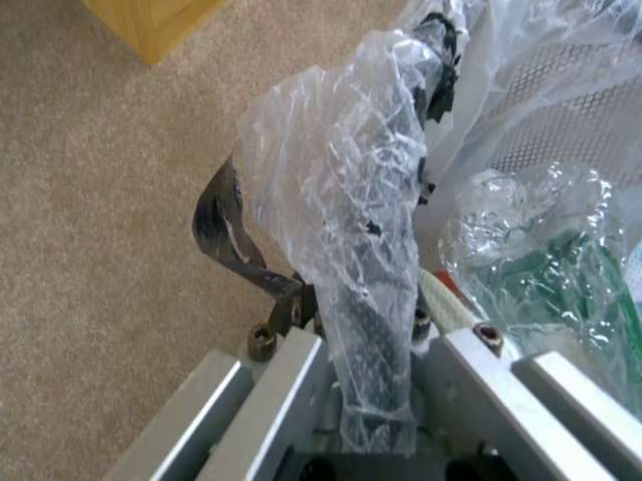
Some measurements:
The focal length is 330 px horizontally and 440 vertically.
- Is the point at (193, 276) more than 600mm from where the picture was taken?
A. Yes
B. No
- B.
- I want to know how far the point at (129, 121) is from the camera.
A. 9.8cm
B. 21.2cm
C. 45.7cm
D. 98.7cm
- C.
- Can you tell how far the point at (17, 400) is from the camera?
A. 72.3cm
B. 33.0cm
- B.
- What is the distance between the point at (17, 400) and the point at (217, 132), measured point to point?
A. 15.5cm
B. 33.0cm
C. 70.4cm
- B.
